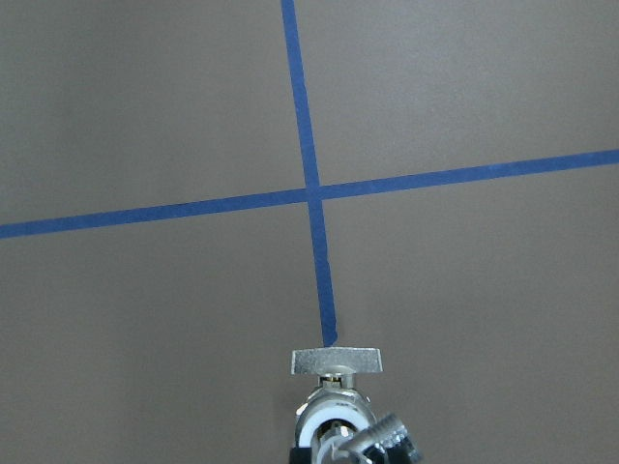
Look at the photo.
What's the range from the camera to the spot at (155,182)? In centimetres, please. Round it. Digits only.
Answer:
32
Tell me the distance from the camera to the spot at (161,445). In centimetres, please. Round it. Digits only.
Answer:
28
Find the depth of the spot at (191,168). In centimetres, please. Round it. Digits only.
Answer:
32
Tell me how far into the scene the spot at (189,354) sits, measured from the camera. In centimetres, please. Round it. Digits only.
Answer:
29
